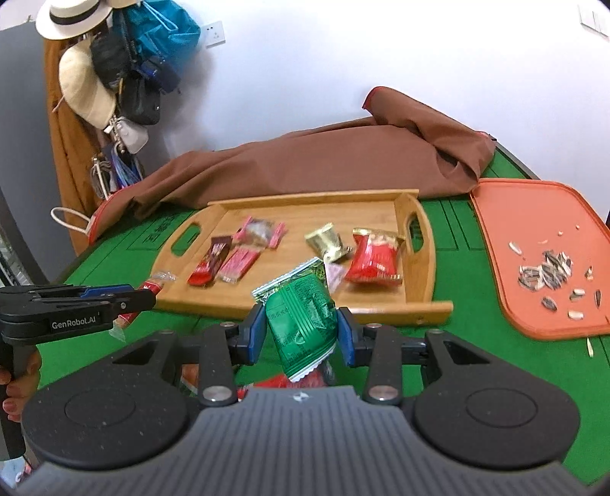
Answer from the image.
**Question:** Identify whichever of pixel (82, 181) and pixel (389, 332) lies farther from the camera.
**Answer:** Pixel (82, 181)

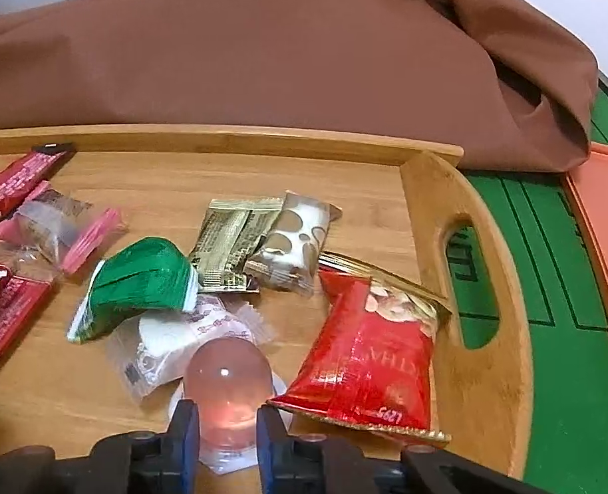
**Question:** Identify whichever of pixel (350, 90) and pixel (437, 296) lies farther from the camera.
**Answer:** Pixel (350, 90)

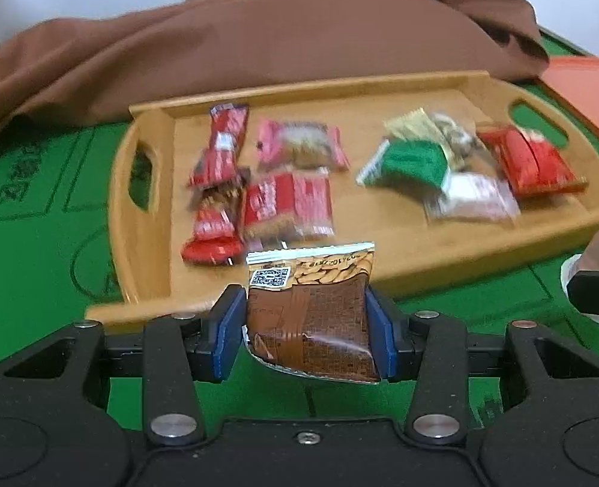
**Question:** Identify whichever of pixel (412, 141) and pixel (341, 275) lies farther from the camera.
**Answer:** Pixel (412, 141)

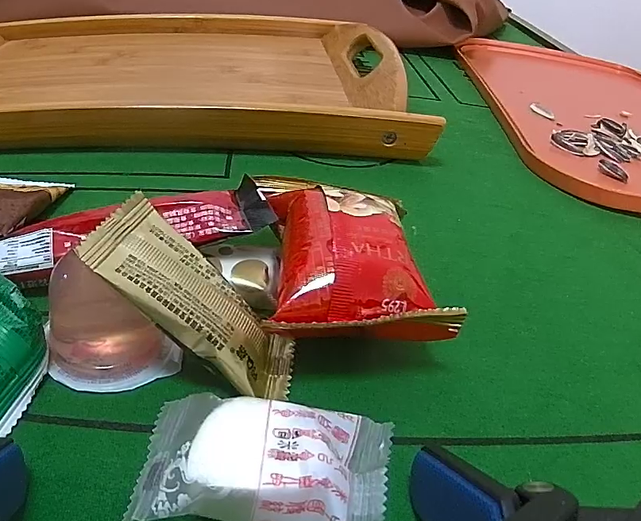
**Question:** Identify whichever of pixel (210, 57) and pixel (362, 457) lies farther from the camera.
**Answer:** Pixel (210, 57)

